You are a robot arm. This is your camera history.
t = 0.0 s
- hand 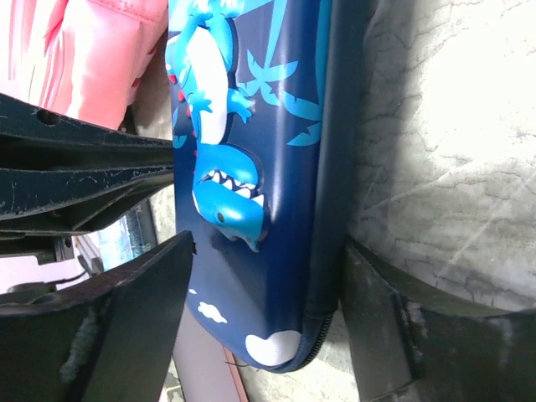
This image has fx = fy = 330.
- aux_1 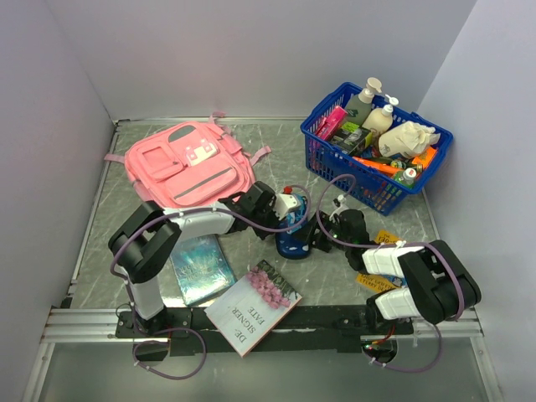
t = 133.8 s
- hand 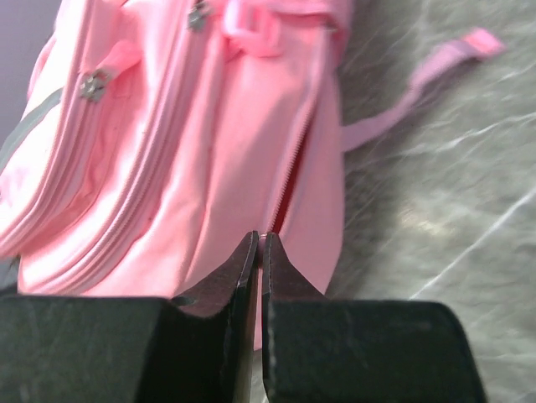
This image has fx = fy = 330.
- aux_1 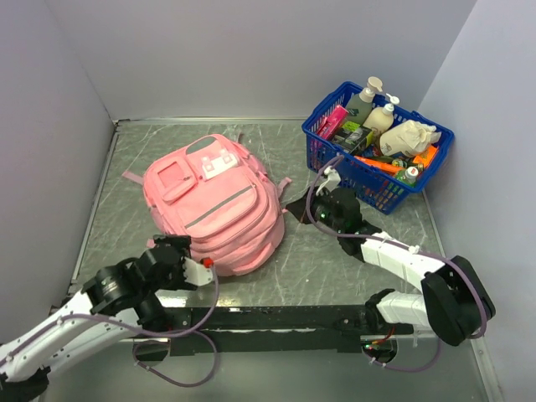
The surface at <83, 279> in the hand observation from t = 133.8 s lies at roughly eighteen centimetres from the camera.
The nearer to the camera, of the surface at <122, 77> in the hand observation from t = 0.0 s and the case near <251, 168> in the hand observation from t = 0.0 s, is the case near <251, 168> in the hand observation from t = 0.0 s.
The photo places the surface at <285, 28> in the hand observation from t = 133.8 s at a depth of seventeen centimetres.
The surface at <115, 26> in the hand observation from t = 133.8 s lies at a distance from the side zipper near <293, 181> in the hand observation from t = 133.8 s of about twelve centimetres.
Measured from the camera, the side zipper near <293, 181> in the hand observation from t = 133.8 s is eighteen centimetres away.
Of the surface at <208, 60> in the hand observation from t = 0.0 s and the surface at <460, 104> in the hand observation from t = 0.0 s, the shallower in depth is the surface at <460, 104> in the hand observation from t = 0.0 s.
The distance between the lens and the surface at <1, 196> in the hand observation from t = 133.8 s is twenty centimetres.
